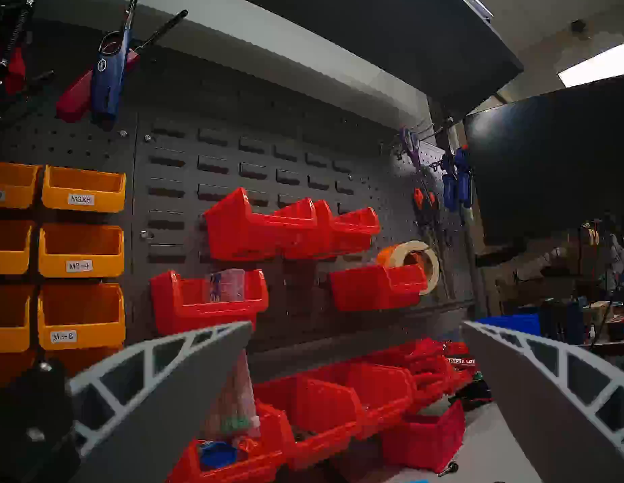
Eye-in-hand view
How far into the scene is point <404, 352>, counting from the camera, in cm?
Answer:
That's 60.5 cm.
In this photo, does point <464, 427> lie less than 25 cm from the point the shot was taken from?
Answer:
no
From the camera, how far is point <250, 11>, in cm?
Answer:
The depth is 81.3 cm.
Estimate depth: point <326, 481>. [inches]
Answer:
17.8 in.
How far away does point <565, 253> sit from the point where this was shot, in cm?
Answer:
157.6 cm, roughly.
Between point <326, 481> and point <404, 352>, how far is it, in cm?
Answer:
26.1 cm or so.
